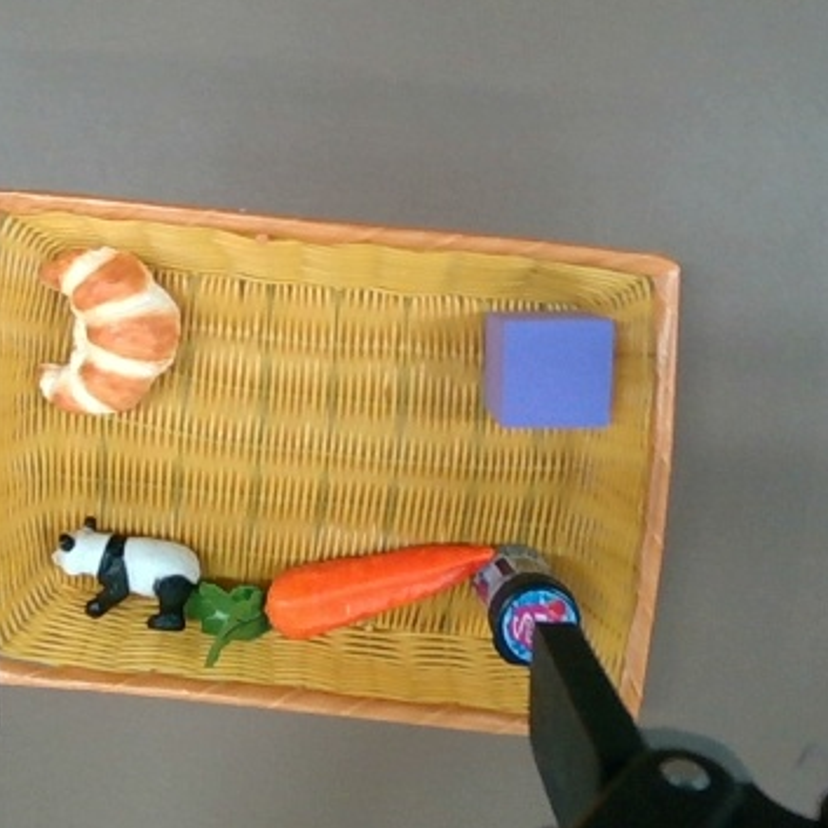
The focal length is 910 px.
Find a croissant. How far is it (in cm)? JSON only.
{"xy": [127, 320], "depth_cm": 51.8}
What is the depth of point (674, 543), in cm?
57.8
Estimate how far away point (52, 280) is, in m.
0.538
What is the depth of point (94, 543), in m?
0.553
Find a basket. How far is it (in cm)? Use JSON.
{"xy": [315, 428], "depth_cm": 57.0}
